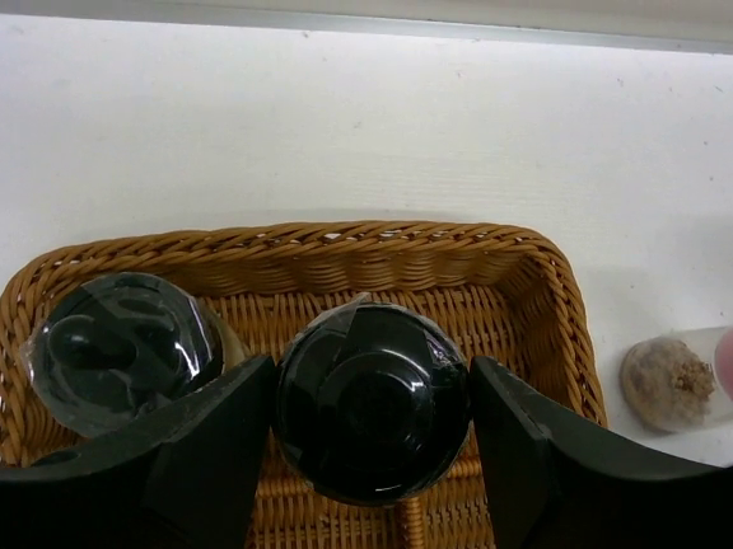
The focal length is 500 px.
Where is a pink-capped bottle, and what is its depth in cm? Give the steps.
Pixel: (704, 378)
Edge pixels: (709, 330), (724, 423)
Size in pixels = √((724 − 709)² + (423 − 330)²) = 94 px
Physical size ≈ 5.2 cm
Depth = focal length × physical size / size in pixels = 500 × 5.2 / 94 = 27.7 cm
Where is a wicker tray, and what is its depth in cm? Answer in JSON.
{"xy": [494, 285], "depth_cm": 32.0}
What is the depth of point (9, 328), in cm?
22.8
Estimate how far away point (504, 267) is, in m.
0.296
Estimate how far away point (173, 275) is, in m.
0.262
